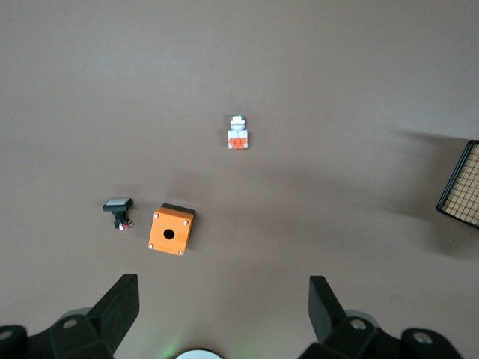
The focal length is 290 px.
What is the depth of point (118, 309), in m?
0.128
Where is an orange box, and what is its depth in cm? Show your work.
Pixel: (172, 224)
Edges: (152, 224), (189, 233)
Apparent span = √((189 − 152)² + (233 − 224)²) = 38 px
True span ≈ 7.3 cm
Depth = focal length × true span / apparent span = 290 × 7.3 / 38 = 55.7 cm
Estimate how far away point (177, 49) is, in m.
0.547
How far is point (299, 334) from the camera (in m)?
0.682
